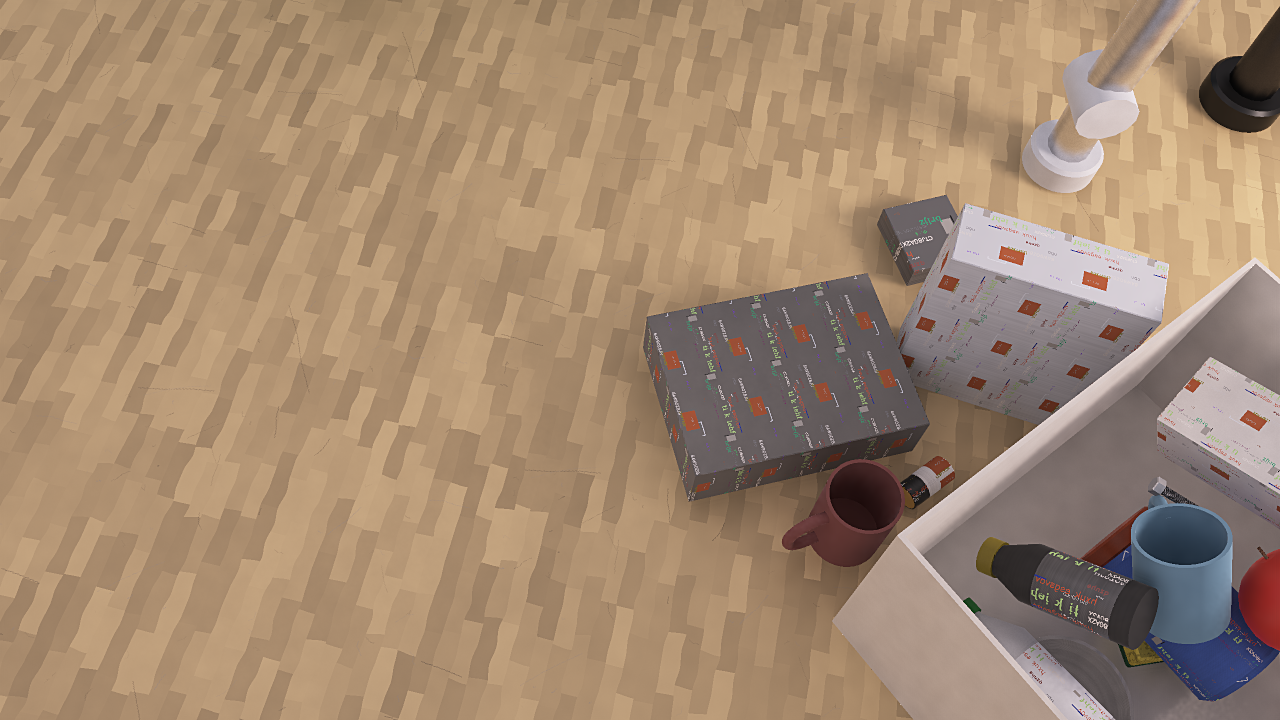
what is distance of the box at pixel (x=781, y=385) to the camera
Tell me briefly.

101.5 centimetres, roughly.

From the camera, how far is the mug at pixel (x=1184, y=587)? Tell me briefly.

The camera is 81.7 centimetres from the mug at pixel (x=1184, y=587).

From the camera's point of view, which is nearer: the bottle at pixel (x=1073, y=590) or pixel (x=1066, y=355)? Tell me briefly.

The bottle at pixel (x=1073, y=590) is in front.

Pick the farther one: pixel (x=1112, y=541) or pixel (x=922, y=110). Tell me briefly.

The farther one is pixel (x=922, y=110).

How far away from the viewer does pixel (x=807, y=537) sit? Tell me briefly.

Estimated at 98.6 centimetres.

